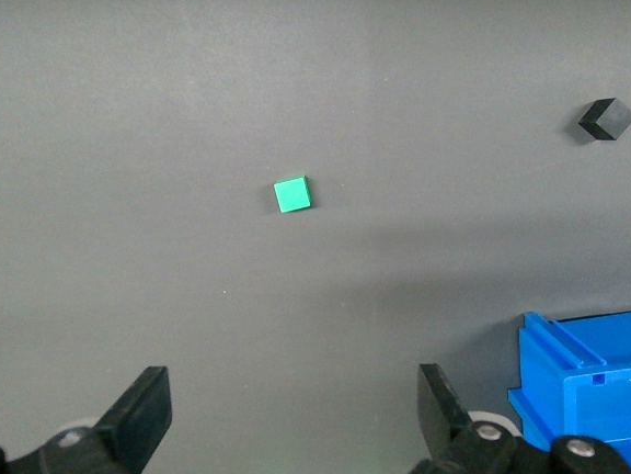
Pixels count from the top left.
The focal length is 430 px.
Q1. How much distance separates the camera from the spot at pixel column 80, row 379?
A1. about 60.6 cm

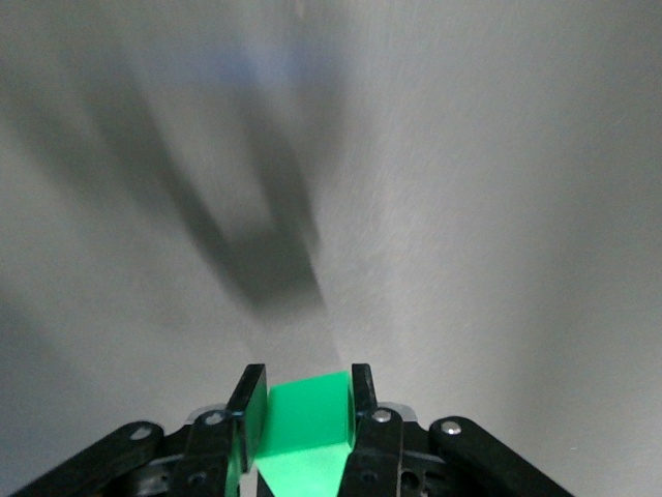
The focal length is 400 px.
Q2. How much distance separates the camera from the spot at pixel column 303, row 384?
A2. about 15.1 cm

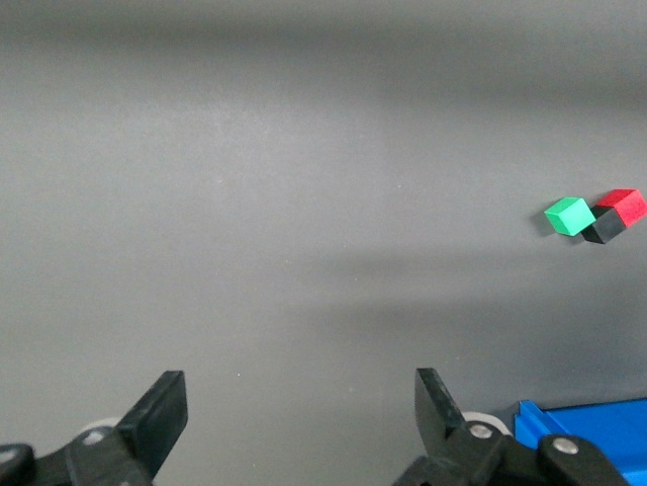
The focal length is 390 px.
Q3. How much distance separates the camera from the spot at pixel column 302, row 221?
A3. about 51.4 cm

